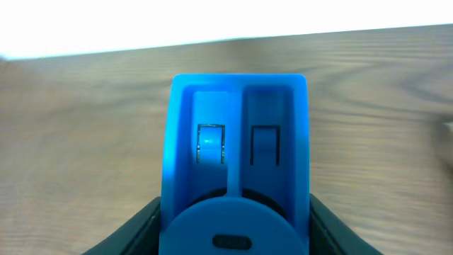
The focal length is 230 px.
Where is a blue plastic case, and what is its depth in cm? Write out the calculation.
Position in the image: (236, 147)
Opposite edges: (163, 164), (308, 164)
Size in pixels = 308 - 163 = 145 px
Actual size: about 5.0 cm
Distance from the camera = focal length * actual size / size in pixels = 230 * 5.0 / 145 = 7.9 cm
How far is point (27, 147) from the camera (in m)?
0.383
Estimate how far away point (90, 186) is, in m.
0.340
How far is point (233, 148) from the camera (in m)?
0.081
